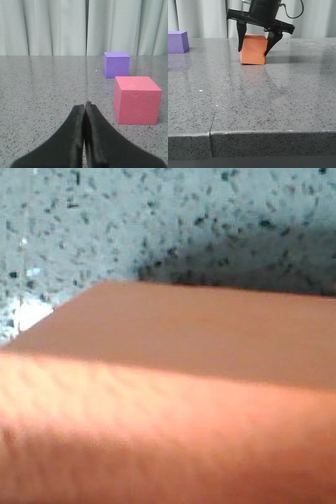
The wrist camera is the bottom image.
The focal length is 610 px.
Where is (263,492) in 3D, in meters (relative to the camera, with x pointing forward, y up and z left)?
(0.083, -0.021, -0.013)

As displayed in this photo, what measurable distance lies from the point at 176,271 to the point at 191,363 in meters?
0.064

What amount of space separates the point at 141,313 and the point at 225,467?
0.120 ft

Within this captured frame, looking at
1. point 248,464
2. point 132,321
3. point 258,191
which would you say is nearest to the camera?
point 248,464

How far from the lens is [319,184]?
0.439ft

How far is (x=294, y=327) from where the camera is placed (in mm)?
104

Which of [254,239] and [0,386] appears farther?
[254,239]

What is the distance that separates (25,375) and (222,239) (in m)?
0.070

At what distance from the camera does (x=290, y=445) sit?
0.268 feet

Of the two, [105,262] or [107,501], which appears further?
[105,262]

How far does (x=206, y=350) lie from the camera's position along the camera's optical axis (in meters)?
0.092

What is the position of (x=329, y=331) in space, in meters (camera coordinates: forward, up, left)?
(0.102, 0.001, -0.027)

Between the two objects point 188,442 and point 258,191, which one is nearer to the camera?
point 188,442

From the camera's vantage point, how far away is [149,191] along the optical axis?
14.5 centimetres

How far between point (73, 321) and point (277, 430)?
4.1 cm

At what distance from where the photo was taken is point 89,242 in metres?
0.152

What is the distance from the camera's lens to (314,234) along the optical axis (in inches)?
5.37

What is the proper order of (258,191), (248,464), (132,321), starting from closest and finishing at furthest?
(248,464) < (132,321) < (258,191)

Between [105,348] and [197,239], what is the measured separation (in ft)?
0.199

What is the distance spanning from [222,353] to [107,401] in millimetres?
18

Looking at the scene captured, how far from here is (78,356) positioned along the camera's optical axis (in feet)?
0.289

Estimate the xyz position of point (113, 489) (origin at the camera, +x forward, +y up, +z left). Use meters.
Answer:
(0.089, -0.022, 0.008)

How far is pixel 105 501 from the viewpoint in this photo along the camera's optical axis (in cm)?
9.0
